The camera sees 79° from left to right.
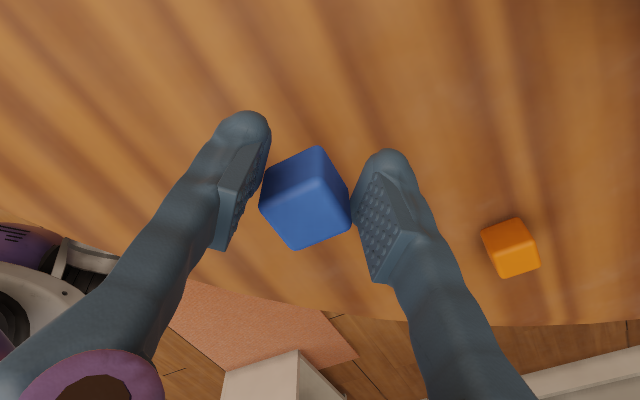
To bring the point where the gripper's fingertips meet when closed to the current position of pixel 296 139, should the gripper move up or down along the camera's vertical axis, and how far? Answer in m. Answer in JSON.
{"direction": "up", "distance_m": 0.020}

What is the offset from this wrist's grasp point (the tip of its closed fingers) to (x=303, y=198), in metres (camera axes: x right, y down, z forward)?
(-0.002, 0.010, -0.017)

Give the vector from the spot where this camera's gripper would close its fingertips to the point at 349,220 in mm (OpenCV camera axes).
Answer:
(12, 18, -9)

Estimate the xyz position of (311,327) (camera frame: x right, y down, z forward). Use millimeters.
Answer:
(-33, 488, 1488)

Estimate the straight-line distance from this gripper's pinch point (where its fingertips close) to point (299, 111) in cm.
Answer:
6.3

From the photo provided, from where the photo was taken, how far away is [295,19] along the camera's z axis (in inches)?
6.48

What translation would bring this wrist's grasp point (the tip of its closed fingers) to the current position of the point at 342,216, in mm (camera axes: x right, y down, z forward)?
(10, 16, -12)

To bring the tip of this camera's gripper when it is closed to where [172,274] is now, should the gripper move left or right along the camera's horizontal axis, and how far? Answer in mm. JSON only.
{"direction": "left", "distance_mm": 26}

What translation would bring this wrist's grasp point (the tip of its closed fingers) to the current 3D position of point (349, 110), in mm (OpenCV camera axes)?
(17, -33, 54)

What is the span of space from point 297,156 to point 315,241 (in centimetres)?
2.9

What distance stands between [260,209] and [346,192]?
0.03m

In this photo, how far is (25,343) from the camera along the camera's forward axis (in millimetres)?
56

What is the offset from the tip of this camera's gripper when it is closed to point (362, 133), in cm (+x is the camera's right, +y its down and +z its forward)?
(2.4, -2.3, 6.1)

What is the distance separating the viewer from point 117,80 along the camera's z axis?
0.589 ft

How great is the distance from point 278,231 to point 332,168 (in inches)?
1.11

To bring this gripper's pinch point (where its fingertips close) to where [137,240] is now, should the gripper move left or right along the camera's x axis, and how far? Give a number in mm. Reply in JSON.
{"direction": "left", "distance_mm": 33}

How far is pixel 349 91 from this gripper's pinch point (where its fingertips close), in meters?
0.07

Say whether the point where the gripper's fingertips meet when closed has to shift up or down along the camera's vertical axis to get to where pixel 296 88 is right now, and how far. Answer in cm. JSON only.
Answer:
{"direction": "up", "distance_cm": 4.1}

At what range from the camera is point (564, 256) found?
24.9cm

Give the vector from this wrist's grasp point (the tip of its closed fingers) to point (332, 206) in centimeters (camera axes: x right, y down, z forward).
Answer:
(0.6, 1.3, -1.5)
